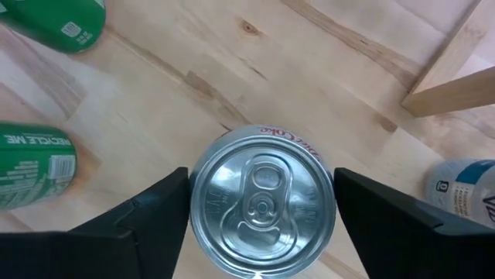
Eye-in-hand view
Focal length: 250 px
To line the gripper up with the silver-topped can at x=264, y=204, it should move 3 mm to the left and 2 mm down.
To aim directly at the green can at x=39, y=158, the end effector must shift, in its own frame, down.
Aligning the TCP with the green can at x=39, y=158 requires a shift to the left.
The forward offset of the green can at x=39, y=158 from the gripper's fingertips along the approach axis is 64 mm.
